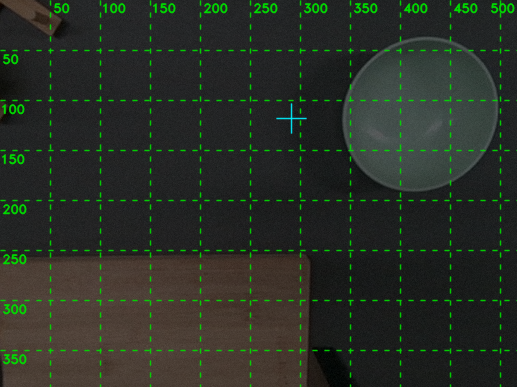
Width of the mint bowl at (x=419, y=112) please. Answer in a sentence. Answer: The width across the mint bowl at (x=419, y=112) works out to 13.3 cm.
